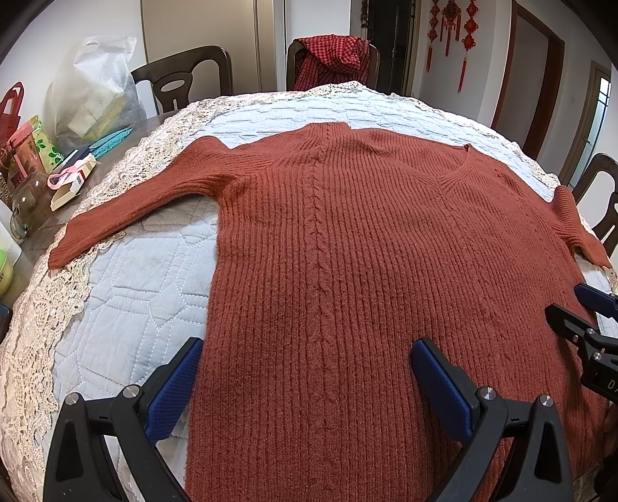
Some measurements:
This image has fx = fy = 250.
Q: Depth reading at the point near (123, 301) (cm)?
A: 11.9
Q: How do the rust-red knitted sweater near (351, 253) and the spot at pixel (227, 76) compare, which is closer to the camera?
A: rust-red knitted sweater near (351, 253)
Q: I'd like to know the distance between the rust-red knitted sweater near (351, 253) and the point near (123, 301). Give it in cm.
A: 14.3
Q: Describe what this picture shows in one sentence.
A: A rust-red knitted sweater is spread out on a covered table indoors, with black and blue gripper fingers at the edges of the view and assorted items on the left.
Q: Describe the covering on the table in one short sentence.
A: The table has a pale quilted cover with a cream lace border.
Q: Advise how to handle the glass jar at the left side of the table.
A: Grip gently; glass can break.
